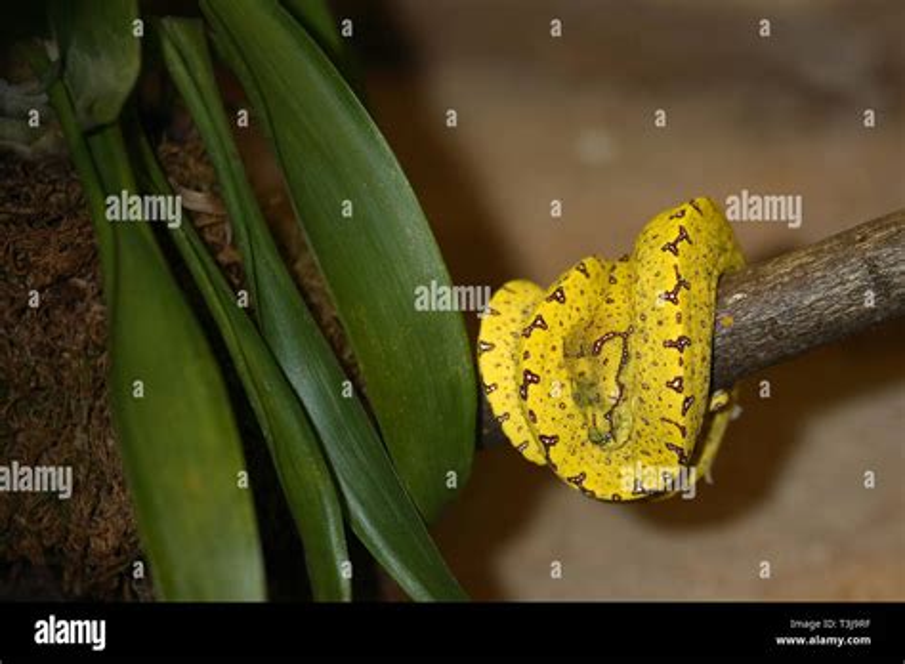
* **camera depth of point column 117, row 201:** 0.438 m
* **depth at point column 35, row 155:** 0.499 m
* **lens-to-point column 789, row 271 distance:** 0.432 m
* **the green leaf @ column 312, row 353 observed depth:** 0.443 m
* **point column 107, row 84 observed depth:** 0.440 m
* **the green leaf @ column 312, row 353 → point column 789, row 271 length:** 0.130 m
